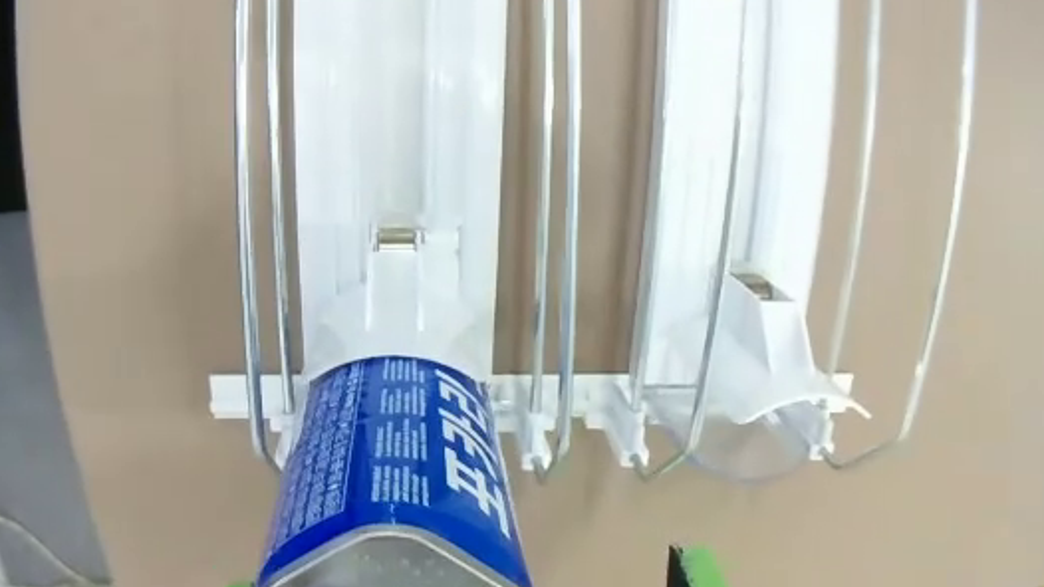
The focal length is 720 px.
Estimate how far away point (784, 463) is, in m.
0.280
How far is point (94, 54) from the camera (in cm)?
20.2
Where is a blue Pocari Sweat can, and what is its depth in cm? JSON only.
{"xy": [401, 528], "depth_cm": 11.5}
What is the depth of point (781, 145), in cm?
22.0
